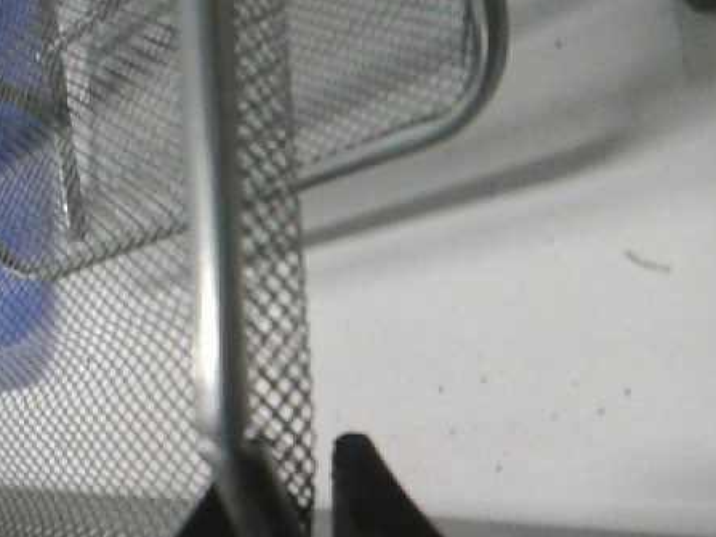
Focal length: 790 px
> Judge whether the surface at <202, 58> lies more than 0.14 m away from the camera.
No.
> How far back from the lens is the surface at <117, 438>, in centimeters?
22.1 cm.
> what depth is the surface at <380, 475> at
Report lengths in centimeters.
10.1 cm.
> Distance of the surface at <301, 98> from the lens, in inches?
10.1 in.
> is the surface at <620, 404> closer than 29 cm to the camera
Yes.
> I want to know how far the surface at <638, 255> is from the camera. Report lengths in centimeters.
18.2 cm.
